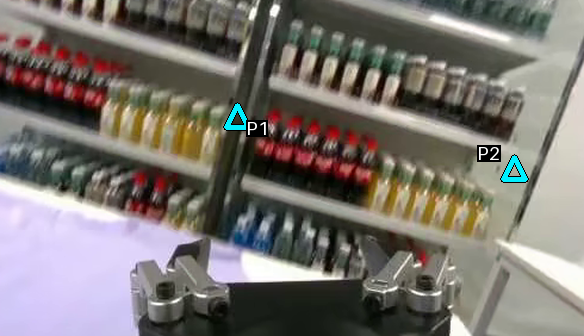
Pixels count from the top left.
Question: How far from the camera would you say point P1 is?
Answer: 126 cm, roughly.

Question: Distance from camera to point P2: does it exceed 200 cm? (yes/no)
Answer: No

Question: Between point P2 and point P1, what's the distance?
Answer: Straight line: 95 cm.

